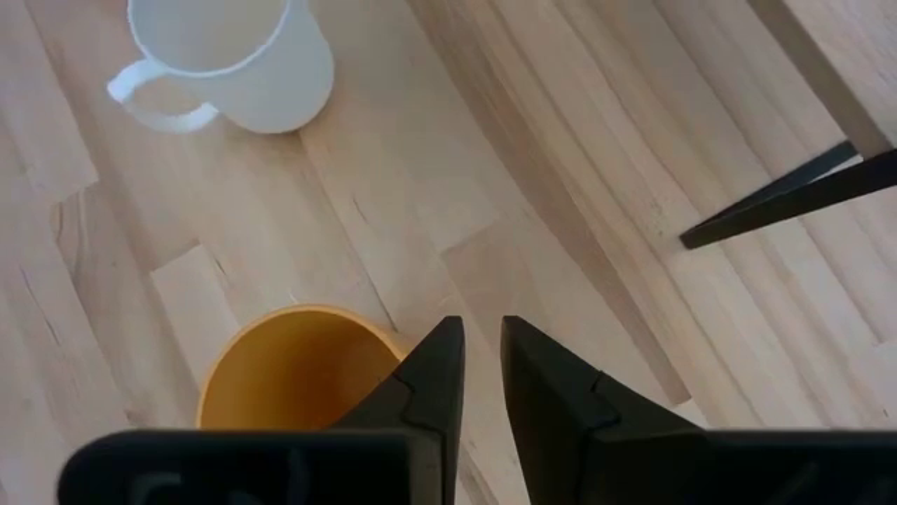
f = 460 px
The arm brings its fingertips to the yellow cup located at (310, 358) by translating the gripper 8 cm to the left, 8 cm down and 11 cm forward.
